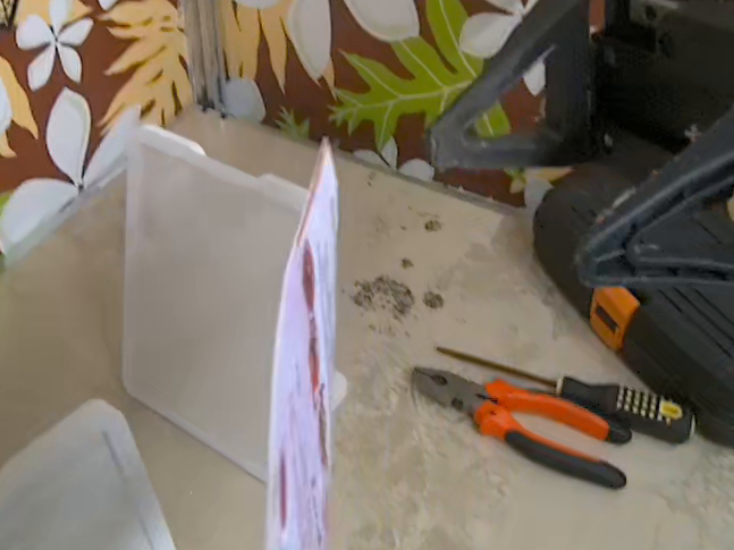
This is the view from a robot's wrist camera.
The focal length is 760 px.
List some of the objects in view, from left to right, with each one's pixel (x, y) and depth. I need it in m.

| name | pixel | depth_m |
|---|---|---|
| clear plastic container | [208, 242] | 0.528 |
| orange-handled pliers | [495, 407] | 0.583 |
| screwdriver | [652, 414] | 0.565 |

